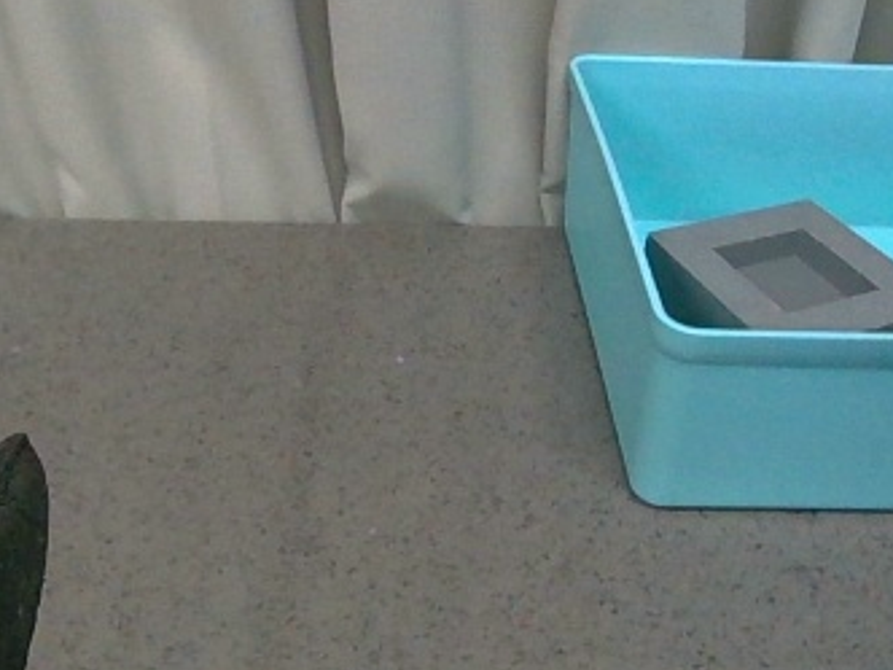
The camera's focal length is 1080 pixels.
- Is the target, the blue box at column 732, row 421, left or right of where the fingers are?
= right
- How far is the square-recess cube at column 773, row 267 laterally from where the fingertips are? I need it in m.
= right 0.163
- Distance from the jaw tips to the blue box at column 732, row 421 along the approach axis? I need it in m.
= 0.248
- Does the TCP fall short of the square-recess cube at column 773, row 267 after 0.2 m along its heading? (yes/no)
= yes
